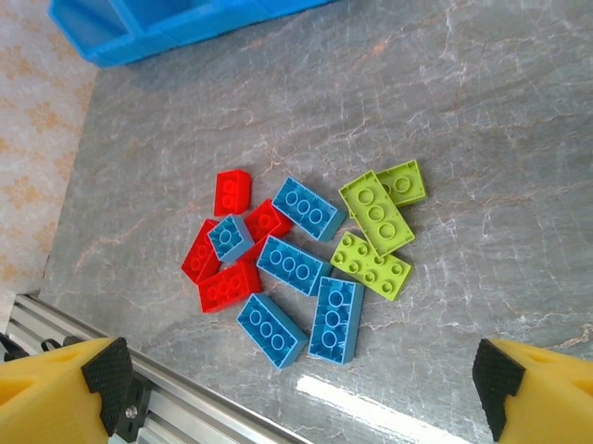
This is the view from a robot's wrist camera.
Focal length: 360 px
<question>When the gripper slides sideways to push the lime green brick at (x=384, y=275), which side of the gripper trails, left or right, from the camera's view?
A: right B: left</question>
<answer>B</answer>
<question>Which way should the gripper move sideways to back away from the lime green brick at (x=384, y=275), right or left, from the camera's view?
A: right B: left</question>
<answer>B</answer>
